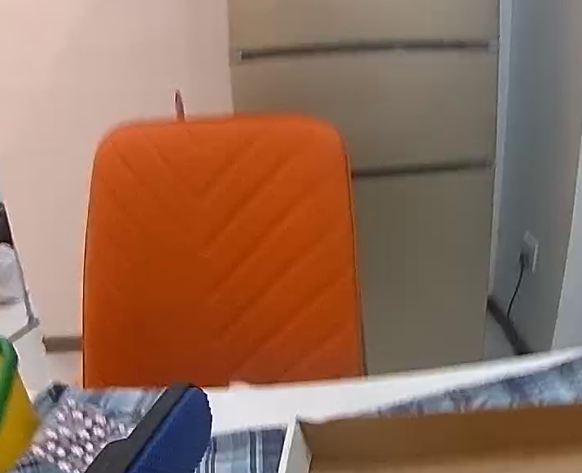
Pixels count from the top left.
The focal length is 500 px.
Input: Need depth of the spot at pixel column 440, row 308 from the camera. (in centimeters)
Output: 109.0
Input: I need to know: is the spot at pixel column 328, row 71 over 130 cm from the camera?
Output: no
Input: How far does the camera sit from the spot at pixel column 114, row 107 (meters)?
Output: 1.424
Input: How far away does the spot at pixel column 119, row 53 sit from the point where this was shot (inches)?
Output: 53.5
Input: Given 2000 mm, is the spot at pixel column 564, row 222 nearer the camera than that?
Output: yes
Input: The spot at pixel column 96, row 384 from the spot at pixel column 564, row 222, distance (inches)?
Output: 43.5
